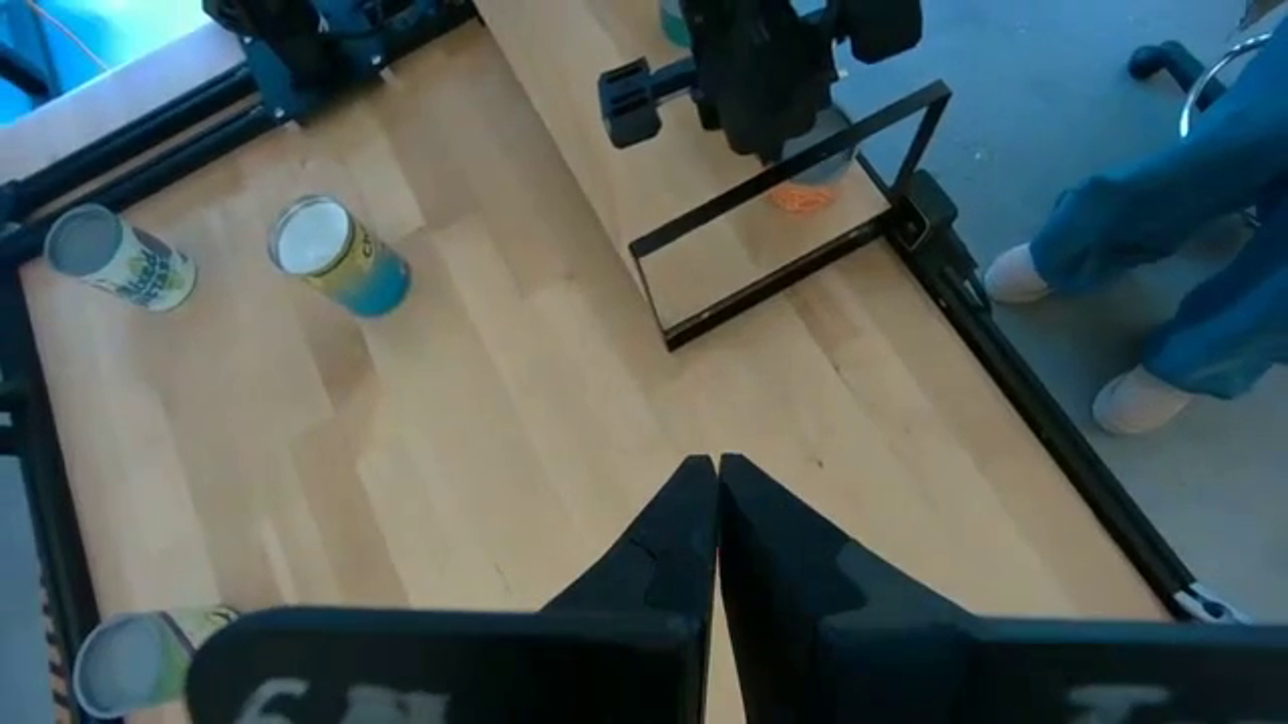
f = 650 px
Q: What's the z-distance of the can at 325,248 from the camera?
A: 0.488 metres.
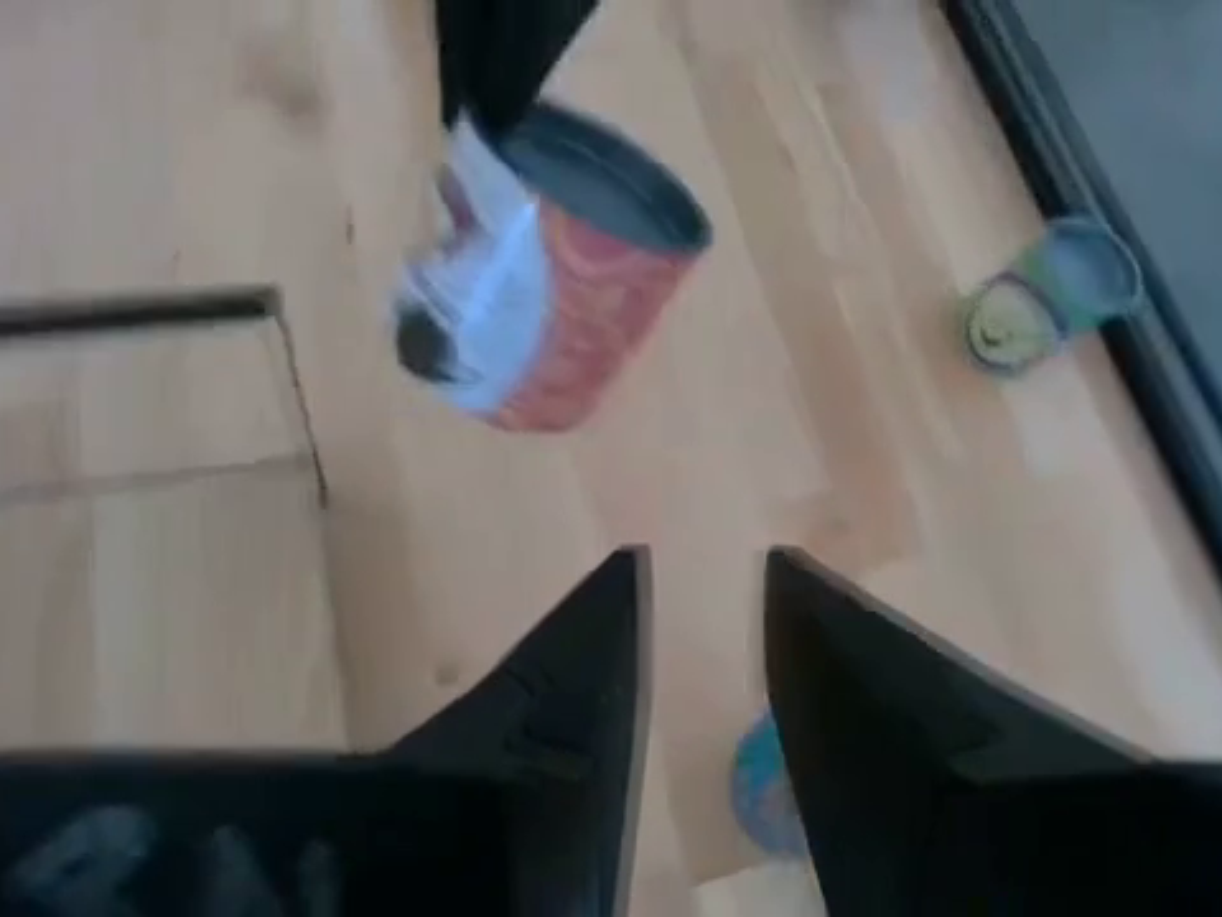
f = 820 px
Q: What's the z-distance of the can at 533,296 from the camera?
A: 0.177 metres.
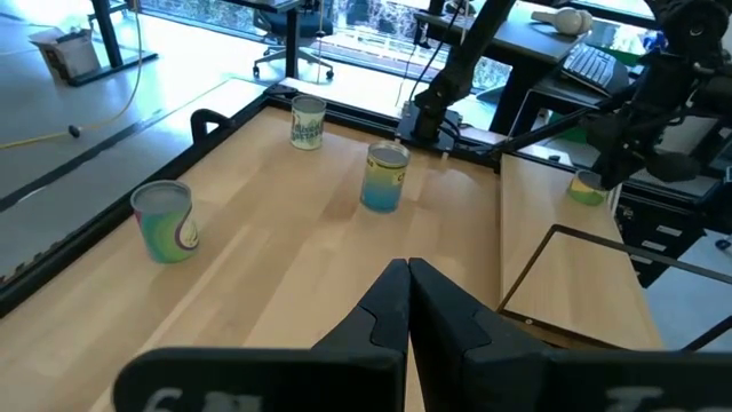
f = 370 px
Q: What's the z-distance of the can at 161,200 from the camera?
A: 0.442 metres.
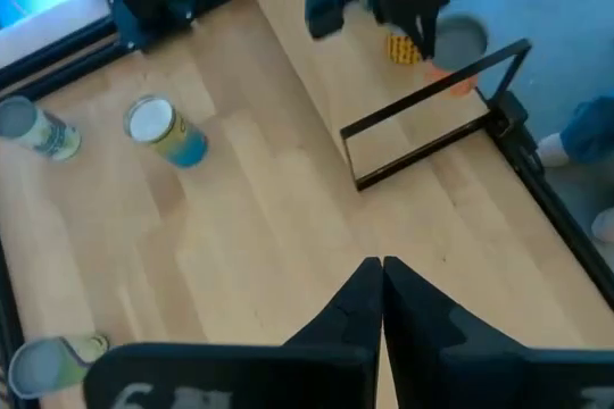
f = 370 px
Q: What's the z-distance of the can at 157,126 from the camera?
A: 0.471 metres.
